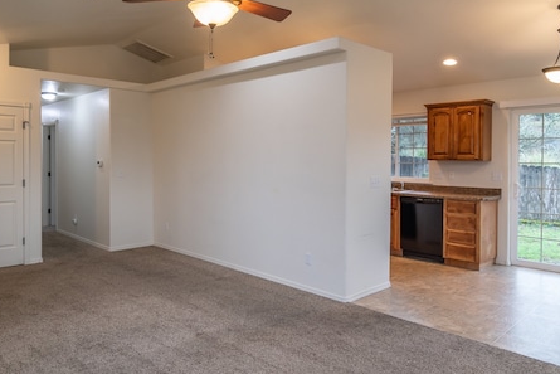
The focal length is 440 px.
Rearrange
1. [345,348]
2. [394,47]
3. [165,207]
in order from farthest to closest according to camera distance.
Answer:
1. [165,207]
2. [394,47]
3. [345,348]

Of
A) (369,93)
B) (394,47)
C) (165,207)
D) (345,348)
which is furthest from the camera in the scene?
(165,207)

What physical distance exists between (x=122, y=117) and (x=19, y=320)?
352cm

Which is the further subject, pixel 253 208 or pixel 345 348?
pixel 253 208

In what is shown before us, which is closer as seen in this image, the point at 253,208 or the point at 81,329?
the point at 81,329

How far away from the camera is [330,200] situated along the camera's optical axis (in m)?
4.45

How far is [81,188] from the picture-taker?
7134mm

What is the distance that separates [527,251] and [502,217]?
0.52m

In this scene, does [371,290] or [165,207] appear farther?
[165,207]

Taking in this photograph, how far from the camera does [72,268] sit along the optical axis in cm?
544

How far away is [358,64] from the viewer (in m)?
4.33

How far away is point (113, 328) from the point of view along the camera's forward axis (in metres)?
3.62

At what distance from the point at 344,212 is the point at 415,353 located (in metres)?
1.47

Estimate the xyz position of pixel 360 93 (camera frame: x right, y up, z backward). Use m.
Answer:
(0.80, 0.93, -4.38)

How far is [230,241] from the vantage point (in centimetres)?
556

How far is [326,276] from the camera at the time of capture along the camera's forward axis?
14.8ft

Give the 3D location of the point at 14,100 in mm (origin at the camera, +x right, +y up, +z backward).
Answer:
(-3355, 1097, -5406)

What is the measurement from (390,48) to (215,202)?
2908mm

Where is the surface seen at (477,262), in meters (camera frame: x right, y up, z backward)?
(2.45, -0.93, -5.68)

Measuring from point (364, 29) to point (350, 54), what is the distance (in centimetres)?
92

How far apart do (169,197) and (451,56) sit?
428 cm

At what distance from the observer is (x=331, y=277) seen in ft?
14.7

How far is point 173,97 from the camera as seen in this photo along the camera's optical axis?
6.37m
